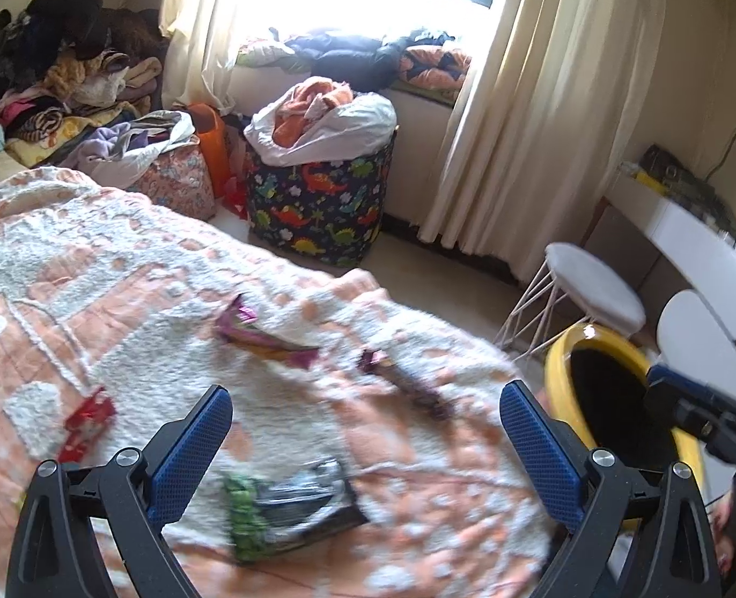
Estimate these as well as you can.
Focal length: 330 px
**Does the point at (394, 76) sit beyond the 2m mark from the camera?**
No.

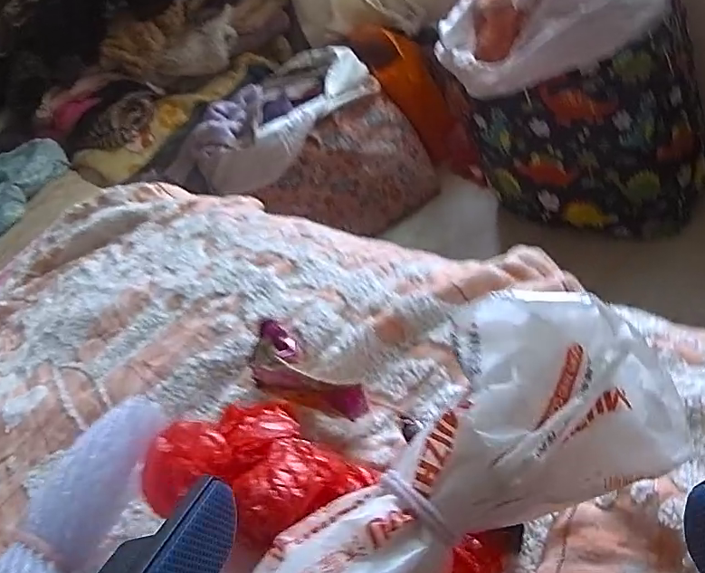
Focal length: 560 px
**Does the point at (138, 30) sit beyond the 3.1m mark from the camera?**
No.

